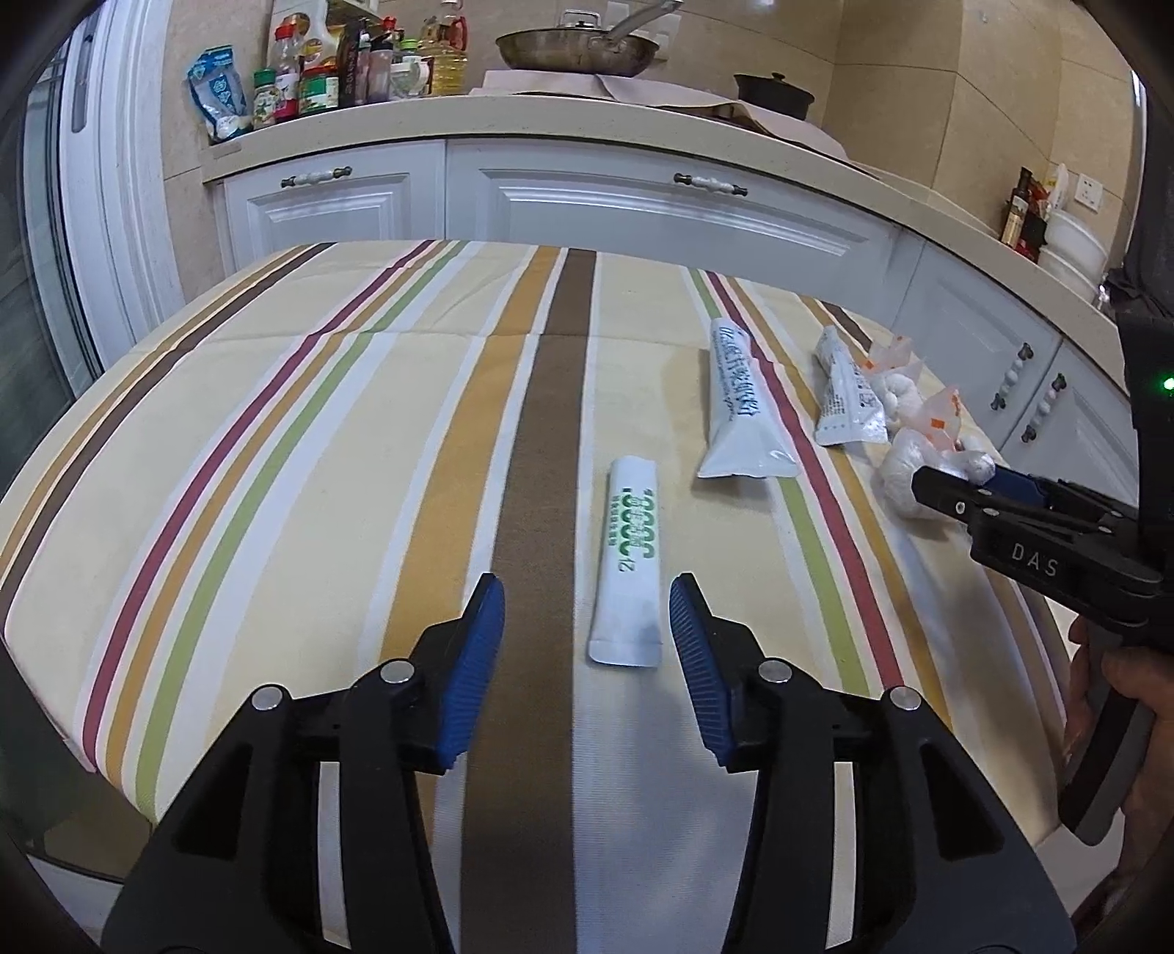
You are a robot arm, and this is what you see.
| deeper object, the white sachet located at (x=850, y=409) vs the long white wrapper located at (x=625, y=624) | The white sachet |
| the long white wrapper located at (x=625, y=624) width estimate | 21 mm |
